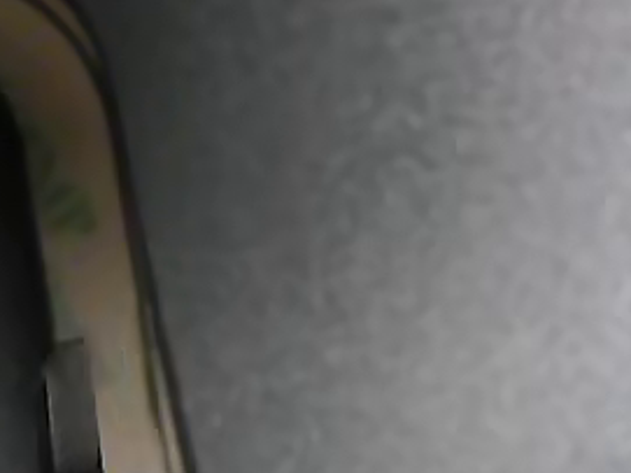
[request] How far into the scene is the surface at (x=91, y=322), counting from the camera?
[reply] Approx. 0.196 m.
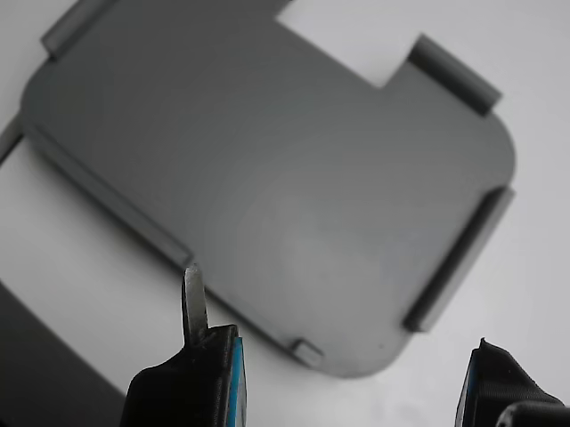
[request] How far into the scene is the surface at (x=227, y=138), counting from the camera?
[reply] Approx. 0.306 m.
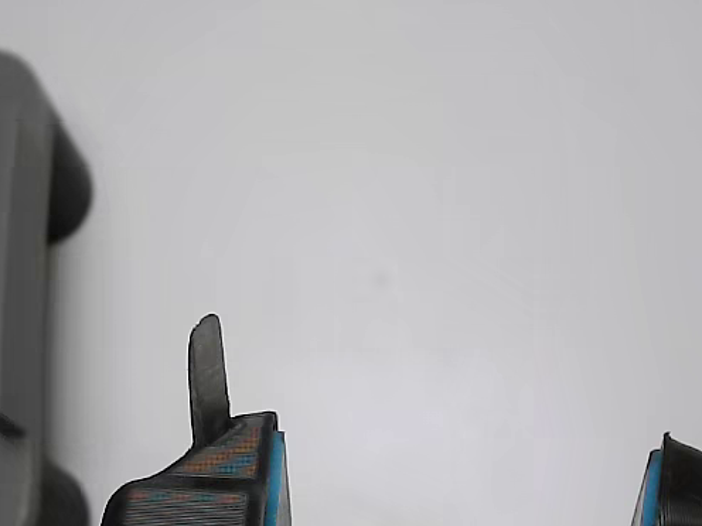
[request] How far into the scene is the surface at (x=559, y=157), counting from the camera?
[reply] Approx. 0.327 m.
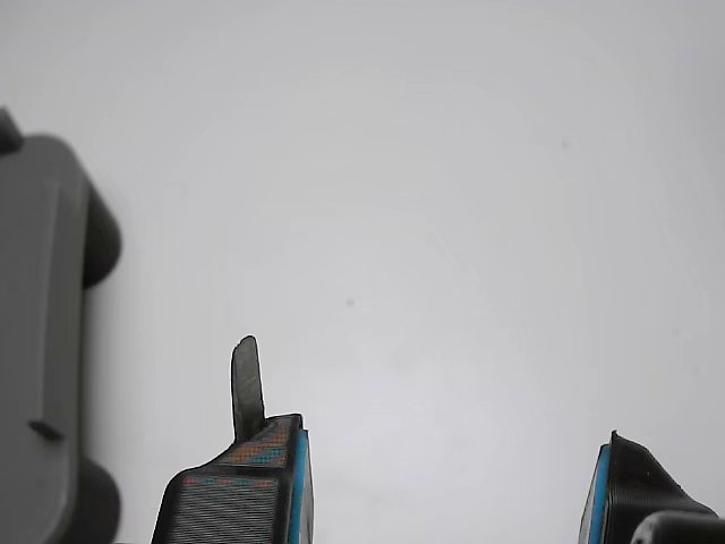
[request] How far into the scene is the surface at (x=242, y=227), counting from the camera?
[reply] Approx. 0.330 m.
